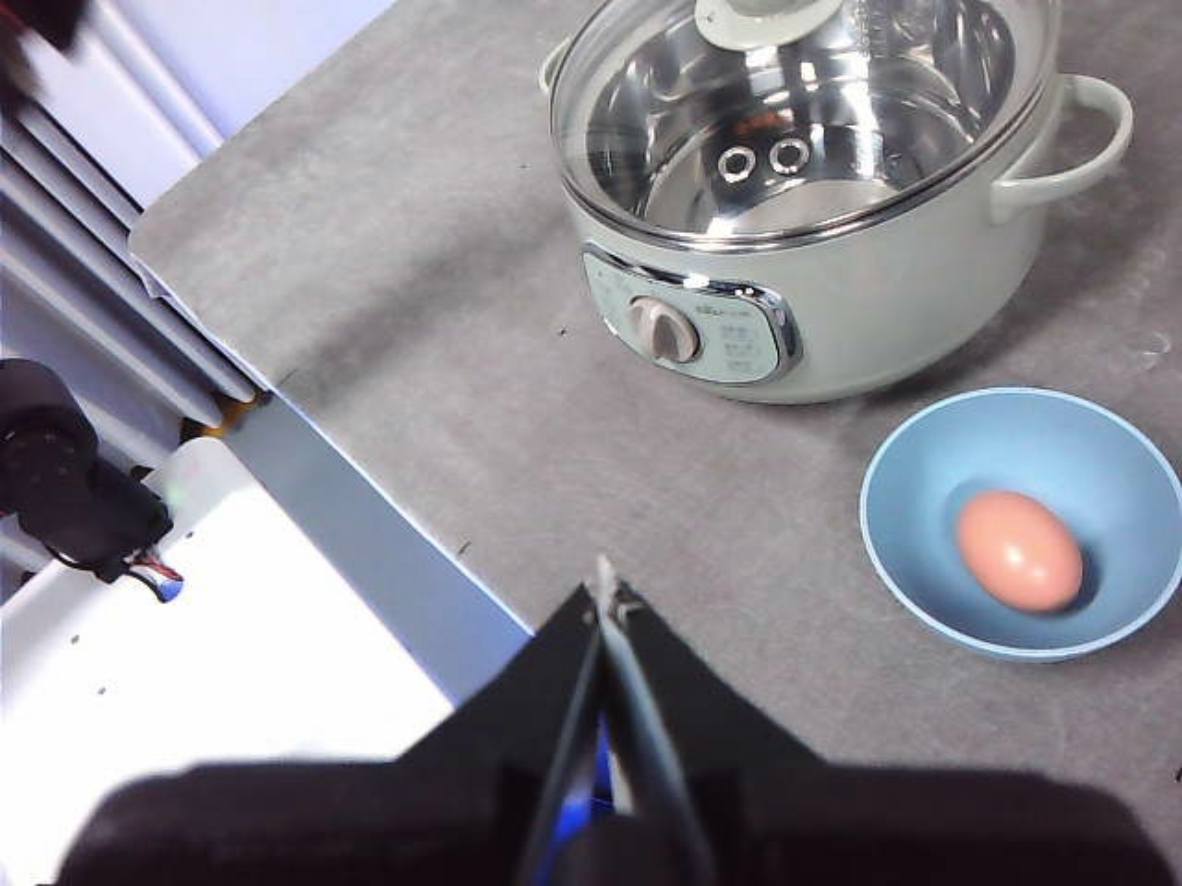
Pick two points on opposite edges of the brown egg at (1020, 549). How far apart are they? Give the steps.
Actual size ≈ 4.4 cm
Edge pixels: (987, 590), (1052, 512)
Size in pixels = sqrt((1052 - 987)^2 + (590 - 512)^2) = 102 px
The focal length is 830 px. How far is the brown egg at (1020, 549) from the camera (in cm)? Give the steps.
Distance = focal length * actual size / size in pixels = 830 * 4.4 / 102 = 35.8 cm
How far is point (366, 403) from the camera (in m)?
0.563
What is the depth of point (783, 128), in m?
0.494
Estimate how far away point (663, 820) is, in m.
0.084
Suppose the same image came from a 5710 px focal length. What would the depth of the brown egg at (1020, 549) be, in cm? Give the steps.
Distance = focal length * actual size / size in pixels = 5710 * 4.4 / 102 = 246.3 cm
